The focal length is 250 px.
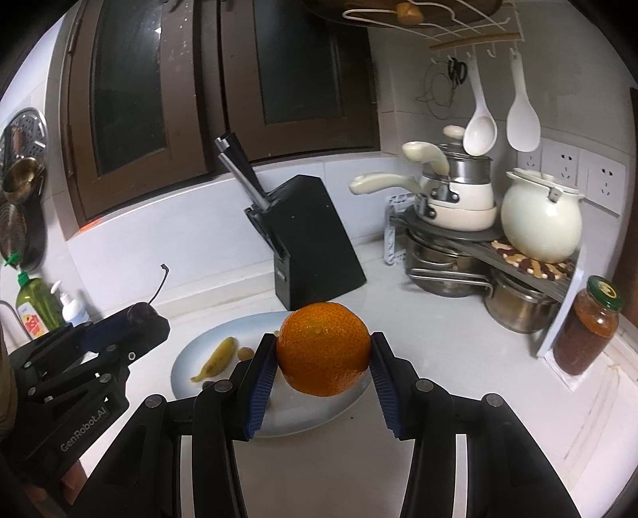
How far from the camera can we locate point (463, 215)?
0.37m

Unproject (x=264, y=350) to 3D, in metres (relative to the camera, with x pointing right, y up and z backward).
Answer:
(-0.024, -0.032, -0.098)

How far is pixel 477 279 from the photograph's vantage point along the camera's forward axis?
0.38m

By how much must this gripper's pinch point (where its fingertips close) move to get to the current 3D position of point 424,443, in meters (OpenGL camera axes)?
(0.025, -0.006, 0.082)

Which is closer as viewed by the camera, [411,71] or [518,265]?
[518,265]

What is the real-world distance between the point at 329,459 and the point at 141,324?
0.772ft

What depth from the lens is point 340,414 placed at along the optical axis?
24.9 cm

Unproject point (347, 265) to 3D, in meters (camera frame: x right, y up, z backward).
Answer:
(0.046, 0.016, -0.459)

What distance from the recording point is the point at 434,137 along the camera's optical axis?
1.523ft

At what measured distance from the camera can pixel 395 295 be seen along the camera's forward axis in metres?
0.47

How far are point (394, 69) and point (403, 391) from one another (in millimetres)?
618

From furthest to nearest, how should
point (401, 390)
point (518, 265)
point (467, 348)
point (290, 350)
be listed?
point (467, 348)
point (518, 265)
point (290, 350)
point (401, 390)

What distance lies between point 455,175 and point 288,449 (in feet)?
1.55

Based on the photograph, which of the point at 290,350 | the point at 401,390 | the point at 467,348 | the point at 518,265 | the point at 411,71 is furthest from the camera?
the point at 411,71

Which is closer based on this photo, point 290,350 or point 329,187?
point 290,350

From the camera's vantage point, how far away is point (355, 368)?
9.8 cm

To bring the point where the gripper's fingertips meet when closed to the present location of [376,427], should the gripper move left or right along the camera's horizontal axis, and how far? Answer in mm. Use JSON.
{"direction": "right", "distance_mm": 64}

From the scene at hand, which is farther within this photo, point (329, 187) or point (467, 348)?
point (329, 187)

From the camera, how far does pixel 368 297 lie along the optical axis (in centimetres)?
47.5

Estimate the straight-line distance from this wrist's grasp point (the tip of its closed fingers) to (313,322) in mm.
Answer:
29

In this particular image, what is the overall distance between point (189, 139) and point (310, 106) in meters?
0.27

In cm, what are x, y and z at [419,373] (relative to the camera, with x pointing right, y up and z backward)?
(13.7, -14.1, -30.8)

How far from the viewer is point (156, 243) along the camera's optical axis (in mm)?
400

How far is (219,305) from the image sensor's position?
1.629 feet

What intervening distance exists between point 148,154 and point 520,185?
25.70 inches

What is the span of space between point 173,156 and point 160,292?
11.12 inches

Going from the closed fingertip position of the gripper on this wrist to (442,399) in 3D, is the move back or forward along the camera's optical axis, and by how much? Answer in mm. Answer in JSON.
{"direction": "back", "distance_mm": 67}
